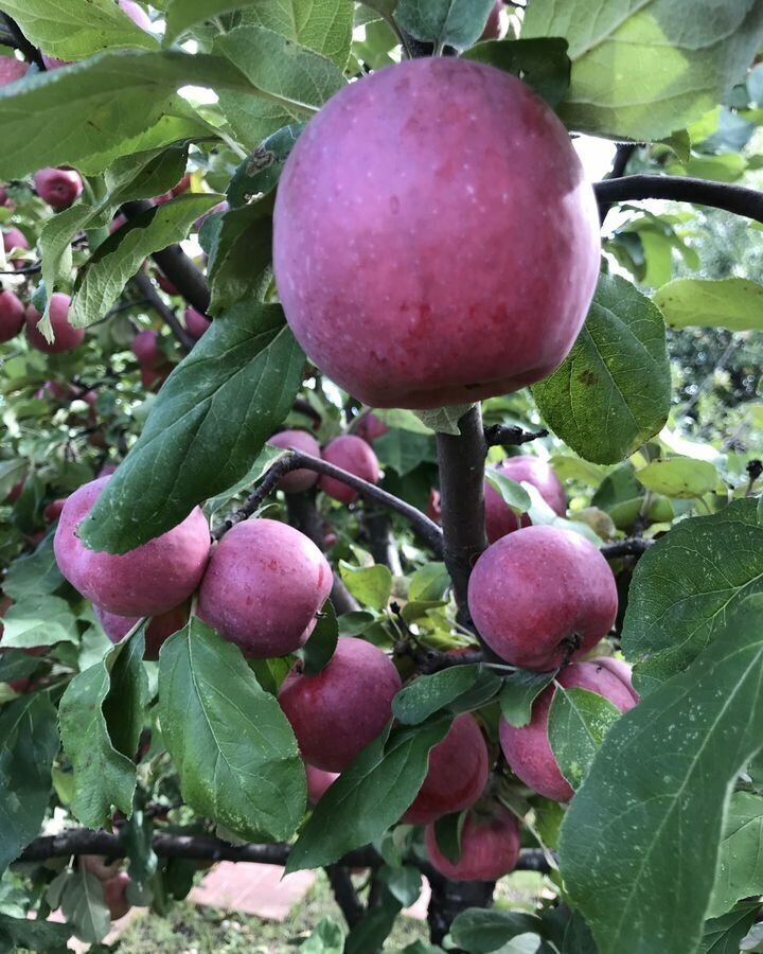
Hey, how wide's the large red apple at (436, 235) (cm)? A gripper closing on the large red apple at (436, 235) needs an opening of about 8.4 centimetres.
Which sits in front relative to the camera, the apple leaf at (201, 427) or the large red apple at (436, 235)? Of the apple leaf at (201, 427) and the large red apple at (436, 235), the camera is closer to the large red apple.
